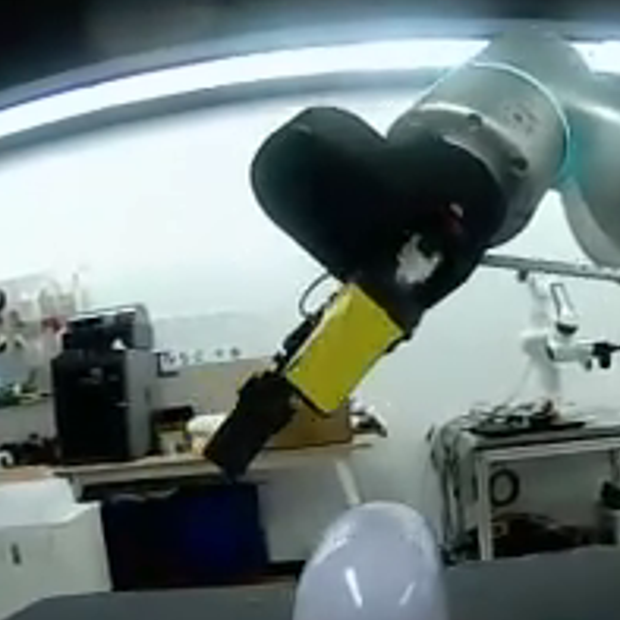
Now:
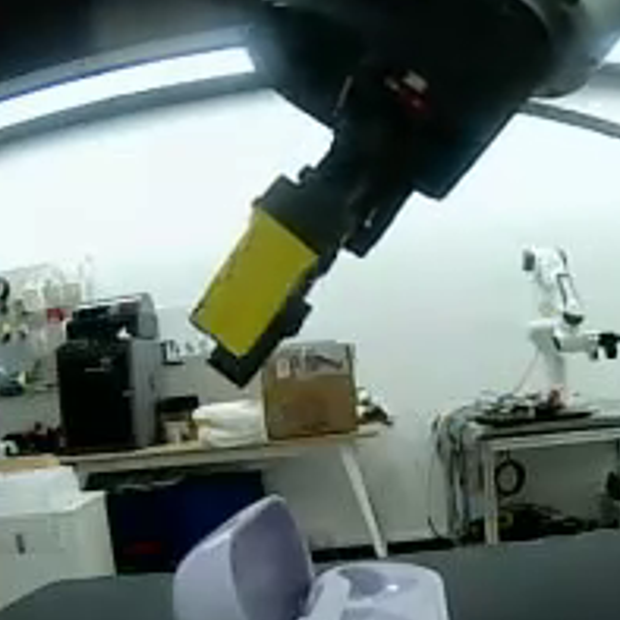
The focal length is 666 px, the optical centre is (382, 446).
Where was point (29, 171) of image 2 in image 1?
[25, 181]
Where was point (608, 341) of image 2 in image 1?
[603, 351]
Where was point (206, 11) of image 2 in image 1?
[203, 18]
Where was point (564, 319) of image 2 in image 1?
[558, 329]
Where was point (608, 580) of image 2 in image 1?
[595, 599]
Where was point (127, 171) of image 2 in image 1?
[122, 181]
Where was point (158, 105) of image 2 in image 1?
[153, 115]
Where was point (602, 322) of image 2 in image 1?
[596, 332]
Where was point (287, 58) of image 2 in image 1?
moved
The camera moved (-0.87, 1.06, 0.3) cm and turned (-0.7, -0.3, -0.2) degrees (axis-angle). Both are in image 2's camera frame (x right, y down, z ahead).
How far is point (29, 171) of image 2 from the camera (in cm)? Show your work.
Same point in image 1: (25, 181)
Lens distortion: too large to triangulate
Estimated depth: about 302.5 cm
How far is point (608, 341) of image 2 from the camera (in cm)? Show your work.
Same point in image 1: (603, 351)
Lens distortion: too large to triangulate
Estimated depth: about 259.7 cm
